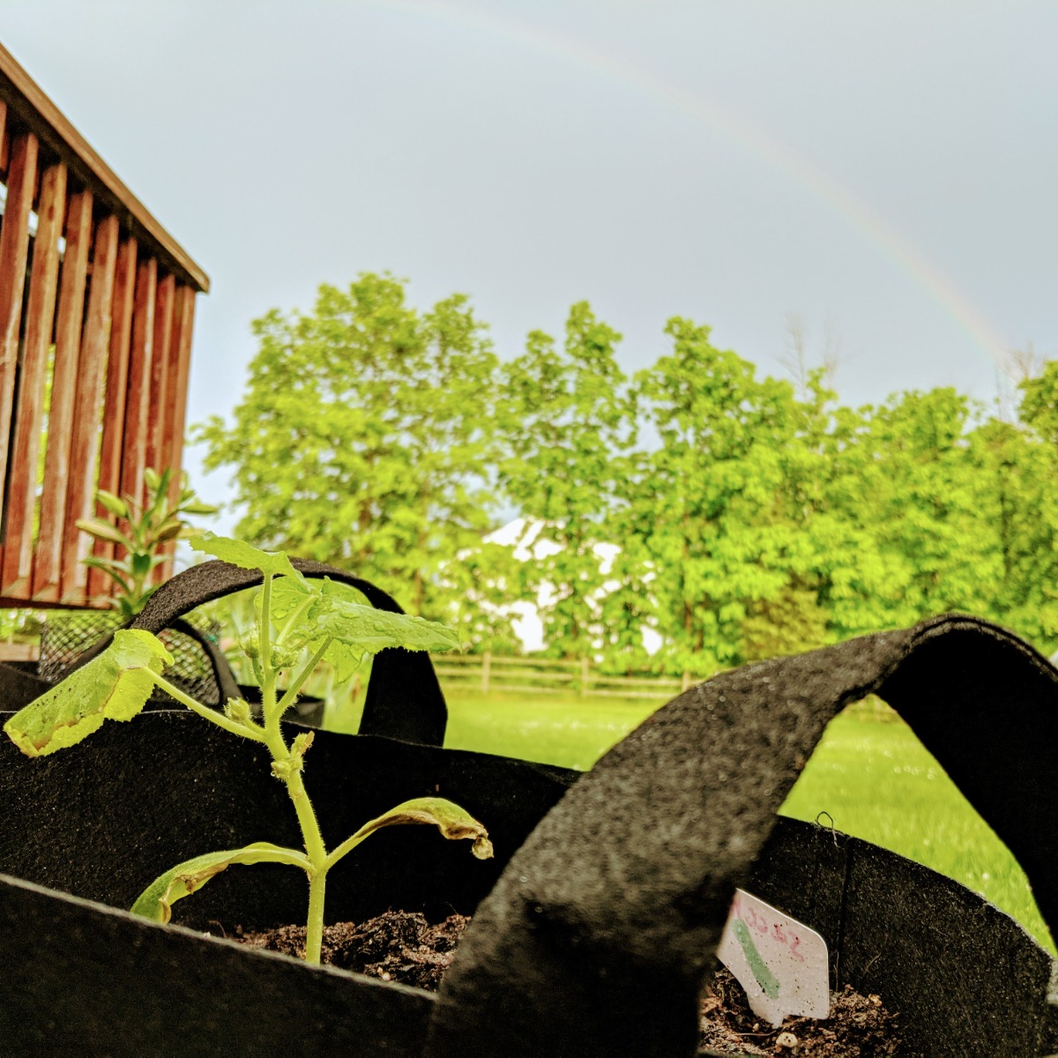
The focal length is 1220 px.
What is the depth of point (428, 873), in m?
0.644
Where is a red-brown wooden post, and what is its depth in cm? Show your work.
Location: (62, 398)
Edge pixels: (42, 599), (80, 192)
Size in pixels = sqrt((80 - 42)**2 + (599 - 192)**2) = 409 px
Real size ~ 75.8 cm
Depth = focal length * real size / size in pixels = 1220 * 75.8 / 409 = 226.1 cm
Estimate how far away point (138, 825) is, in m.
0.606
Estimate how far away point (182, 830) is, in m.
0.623
